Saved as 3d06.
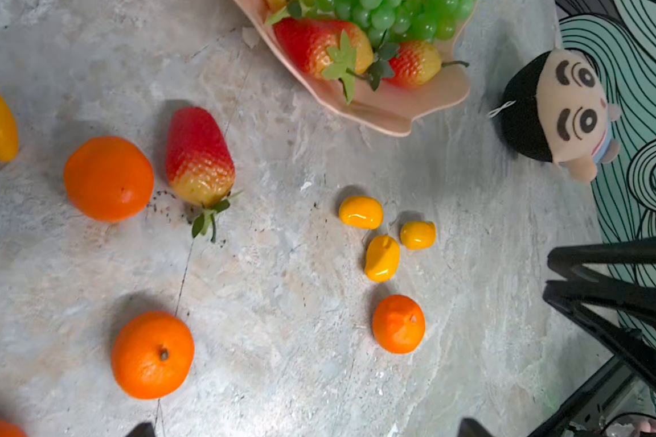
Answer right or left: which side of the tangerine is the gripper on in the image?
Right.
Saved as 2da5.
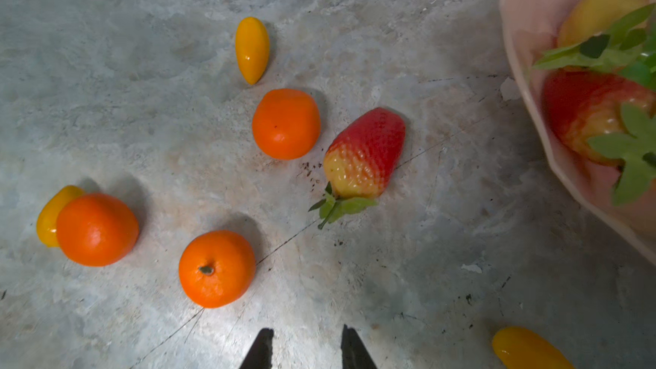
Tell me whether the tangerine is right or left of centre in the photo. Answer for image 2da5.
Left.
